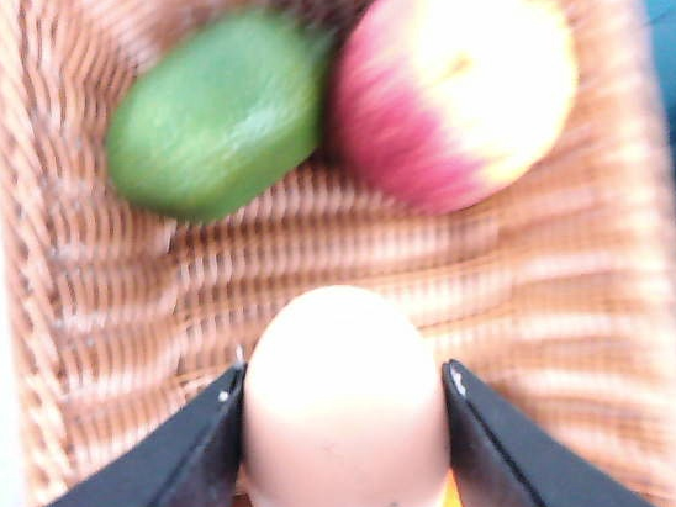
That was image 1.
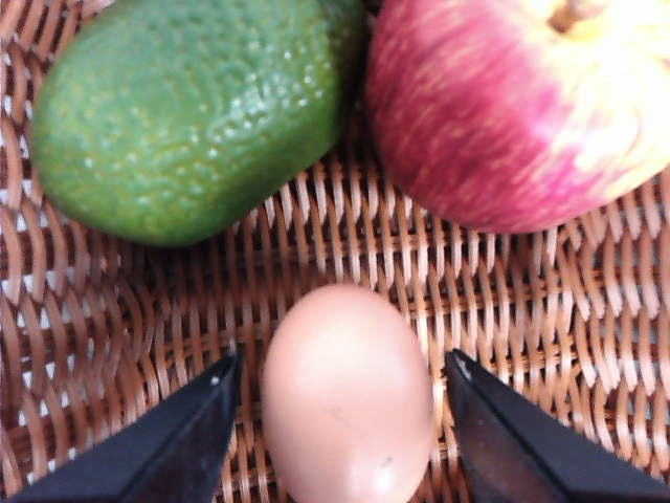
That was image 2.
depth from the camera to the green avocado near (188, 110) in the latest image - 3.6 inches
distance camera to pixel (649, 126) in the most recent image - 3.3 inches
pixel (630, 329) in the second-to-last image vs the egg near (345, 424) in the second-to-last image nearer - the egg near (345, 424) in the second-to-last image
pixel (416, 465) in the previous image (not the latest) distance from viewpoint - 3.9 inches
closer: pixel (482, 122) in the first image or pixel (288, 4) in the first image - pixel (482, 122) in the first image
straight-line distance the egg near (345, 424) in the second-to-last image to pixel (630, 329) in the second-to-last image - 4.8 inches
